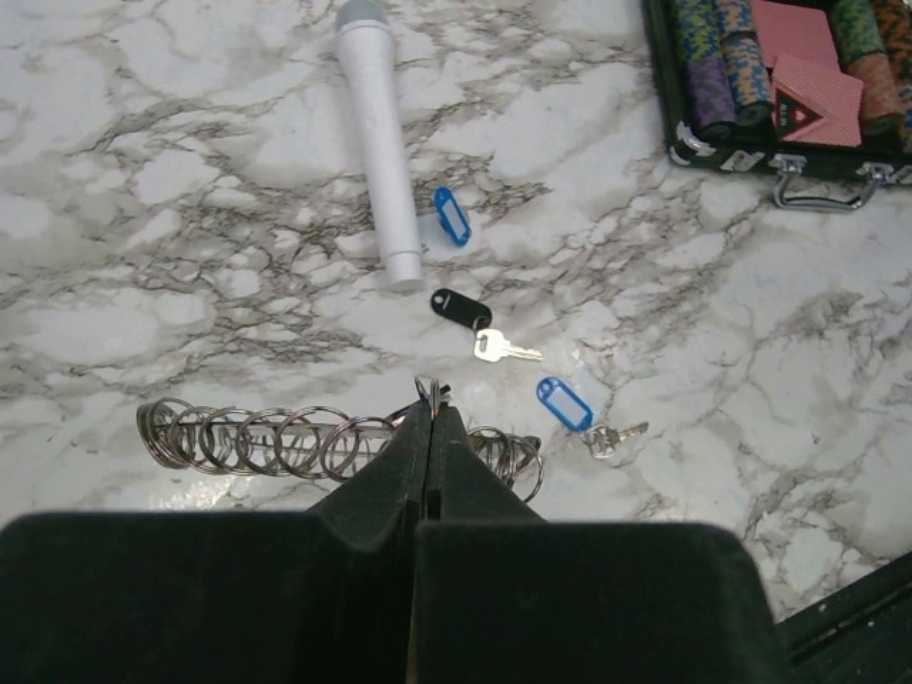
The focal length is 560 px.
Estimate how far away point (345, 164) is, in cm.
43.7
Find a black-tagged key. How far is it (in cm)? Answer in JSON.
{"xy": [451, 305], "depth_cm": 41.9}
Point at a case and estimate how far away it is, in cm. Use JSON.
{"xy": [875, 164], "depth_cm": 50.6}
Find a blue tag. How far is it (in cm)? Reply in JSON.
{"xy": [556, 395], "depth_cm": 41.8}
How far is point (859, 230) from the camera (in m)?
0.529
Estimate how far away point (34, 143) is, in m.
0.392
